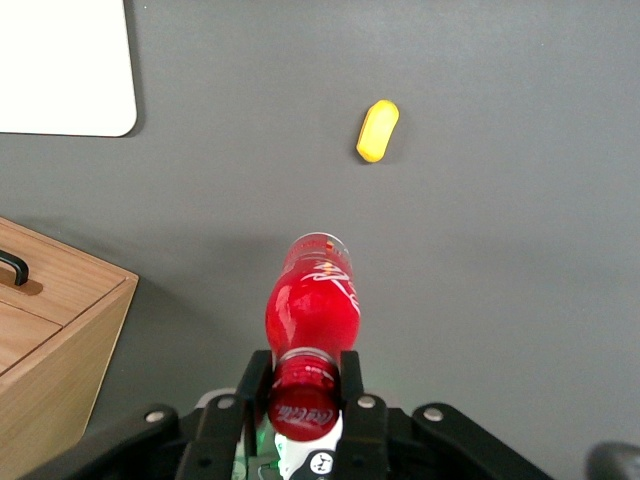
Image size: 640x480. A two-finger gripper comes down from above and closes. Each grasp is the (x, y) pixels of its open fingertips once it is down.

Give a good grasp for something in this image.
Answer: [[355, 122], [393, 137]]

